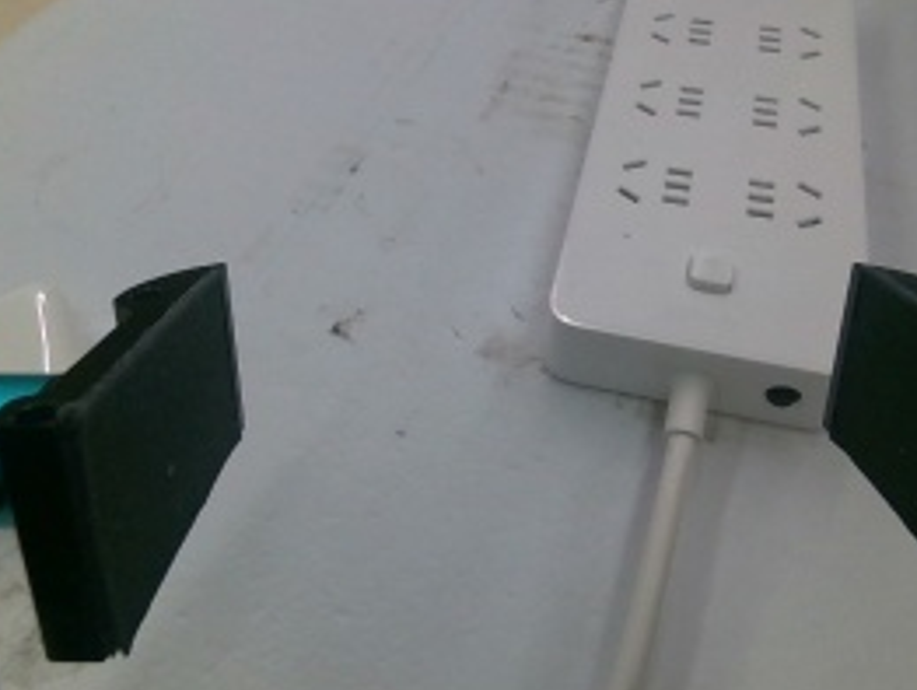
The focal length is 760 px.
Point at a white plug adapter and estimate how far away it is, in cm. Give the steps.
Position in the image: (715, 243)
Endpoints: (593, 139), (862, 206)
Size in pixels = sqrt((862 - 593)^2 + (206 - 139)^2) = 277 px
Actual size: about 8.5 cm
Distance from the camera = focal length * actual size / size in pixels = 760 * 8.5 / 277 = 23.3 cm
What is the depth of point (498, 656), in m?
0.18
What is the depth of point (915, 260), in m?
0.25
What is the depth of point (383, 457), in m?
0.22
